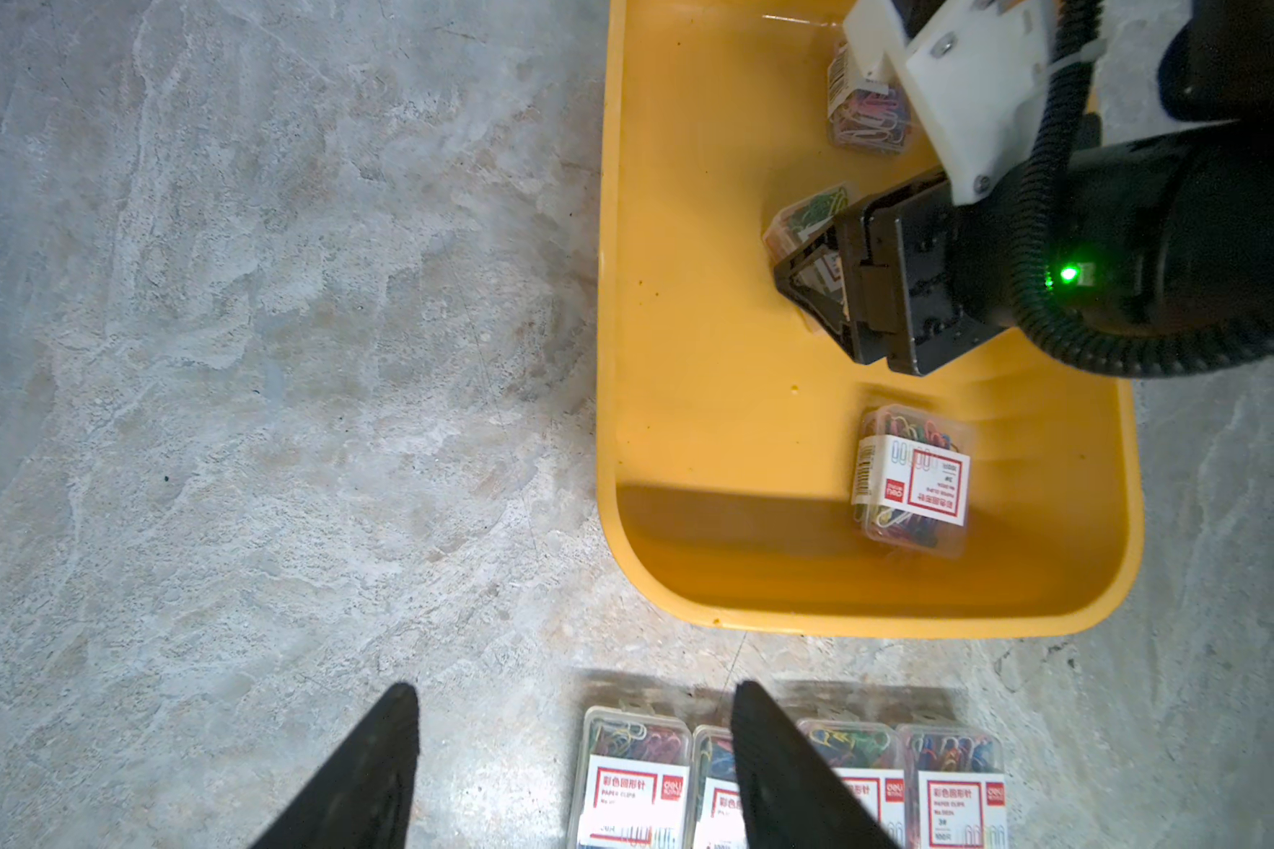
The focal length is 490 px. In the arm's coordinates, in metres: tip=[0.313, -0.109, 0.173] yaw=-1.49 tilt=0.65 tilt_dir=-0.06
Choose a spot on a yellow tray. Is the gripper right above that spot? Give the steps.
Yellow tray: at (734, 399)
Going straight down, the gripper lands at: (542, 584)
Offset right in the picture ~ 0.109 m
Offset up in the picture ~ 0.095 m
Picture right, in the arm's axes = (cos(yaw), sin(yaw)) = (cos(-1.49), sin(-1.49)) = (0.081, -0.997)
Picture up, in the arm's axes = (-sin(yaw), cos(yaw)) = (0.997, 0.081)
Move = offset right * picture right + offset up * picture up = 0.109 * (0.081, -0.997) + 0.095 * (0.997, 0.081) = (0.104, -0.101) m
New position = tip + move = (0.313, -0.109) + (0.104, -0.101) = (0.417, -0.210) m
Distance to move = sqrt(0.104**2 + (-0.101)**2) = 0.145 m
Lined up (within 0.02 m)? 0.145 >= 0.02, so no
